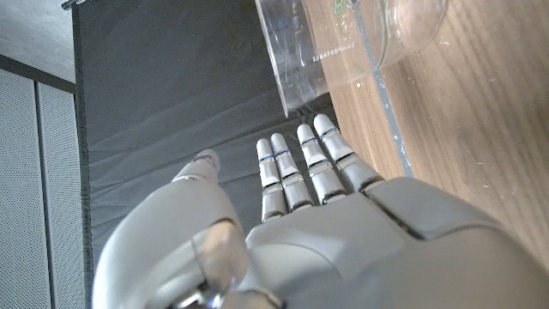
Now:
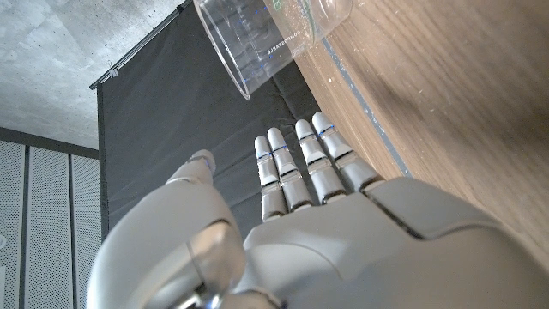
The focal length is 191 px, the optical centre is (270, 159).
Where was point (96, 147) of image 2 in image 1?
[70, 79]
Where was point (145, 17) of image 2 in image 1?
out of view
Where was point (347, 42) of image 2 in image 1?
[404, 64]
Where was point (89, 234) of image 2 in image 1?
[62, 174]
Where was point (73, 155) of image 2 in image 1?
[40, 84]
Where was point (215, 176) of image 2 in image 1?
[212, 147]
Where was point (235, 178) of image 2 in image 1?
[232, 154]
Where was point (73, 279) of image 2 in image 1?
[45, 217]
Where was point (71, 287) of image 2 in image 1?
[44, 225]
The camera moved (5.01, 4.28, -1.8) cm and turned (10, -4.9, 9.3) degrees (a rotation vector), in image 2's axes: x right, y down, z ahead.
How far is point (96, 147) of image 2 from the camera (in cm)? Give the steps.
In image 1: (70, 79)
Lens distortion: small, but non-square pixels can throw off triangulation
Estimated depth ≈ 143.6 cm
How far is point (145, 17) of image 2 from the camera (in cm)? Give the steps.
In image 1: out of view, so can't triangulate
Estimated depth ≈ 90.9 cm
